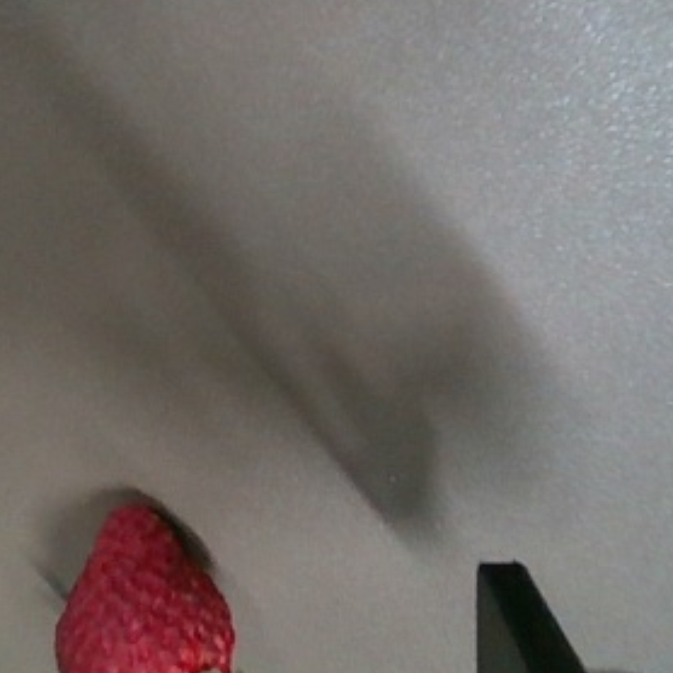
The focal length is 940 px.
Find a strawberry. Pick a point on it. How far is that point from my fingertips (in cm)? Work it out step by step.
Where the fingertips would meet: at (203, 582), depth ~ 16.4 cm
Strawberry: at (144, 635), depth ~ 14.6 cm
Ahead = object depth - fingertip depth = 14.6 - 16.4 = -1.8 cm
Right of the fingertips ~ -0.8 cm
Down from the fingertips ~ 0.2 cm
Total distance = sqrt(ahead**2 + right**2 + down**2) = sqrt((-1.8)**2 + (-0.8)**2 + 0.2**2) = 2.0 cm
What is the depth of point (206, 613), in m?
0.154
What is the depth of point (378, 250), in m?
0.146
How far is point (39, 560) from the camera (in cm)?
17.0
